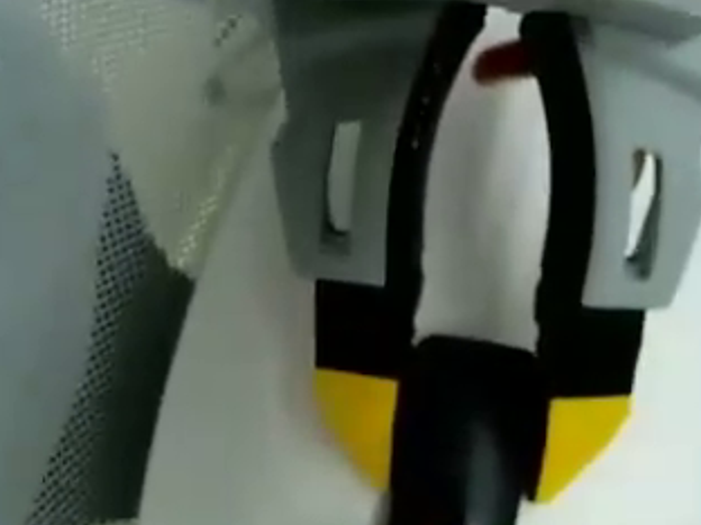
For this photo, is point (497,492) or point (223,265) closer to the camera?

point (497,492)

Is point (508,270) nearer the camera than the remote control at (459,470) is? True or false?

false

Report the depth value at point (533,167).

16.8 centimetres

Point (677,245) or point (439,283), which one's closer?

point (677,245)

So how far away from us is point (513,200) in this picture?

16.5 centimetres

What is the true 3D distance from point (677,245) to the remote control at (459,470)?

8.4 centimetres

